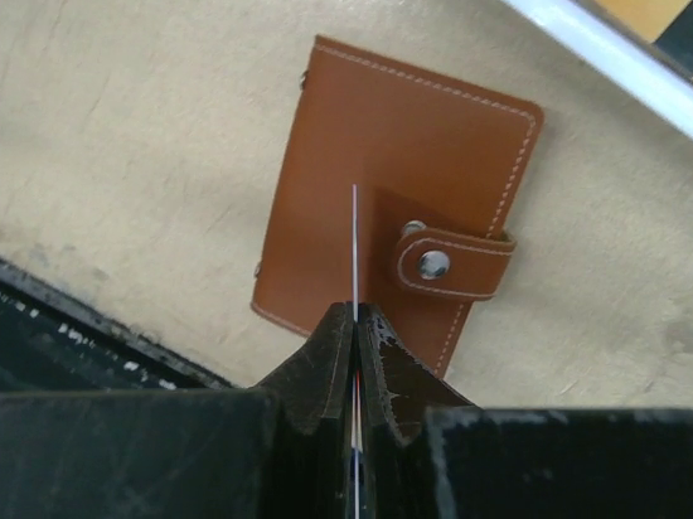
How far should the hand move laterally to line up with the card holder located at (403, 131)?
1.5 cm to the right.
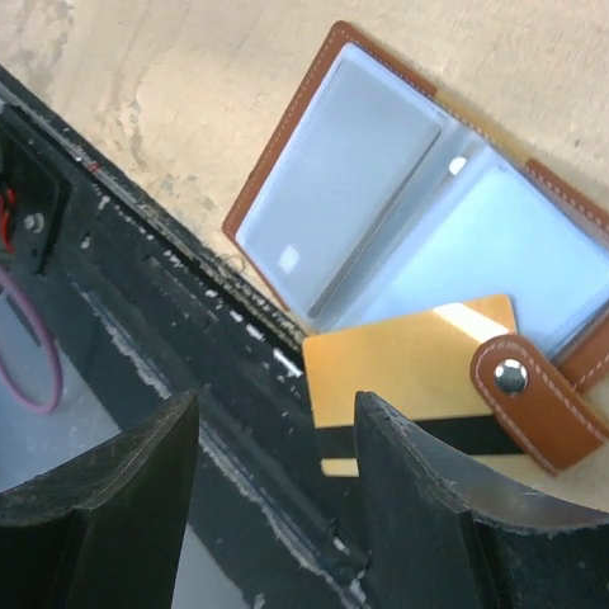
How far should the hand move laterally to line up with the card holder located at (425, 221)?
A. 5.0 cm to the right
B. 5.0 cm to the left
A
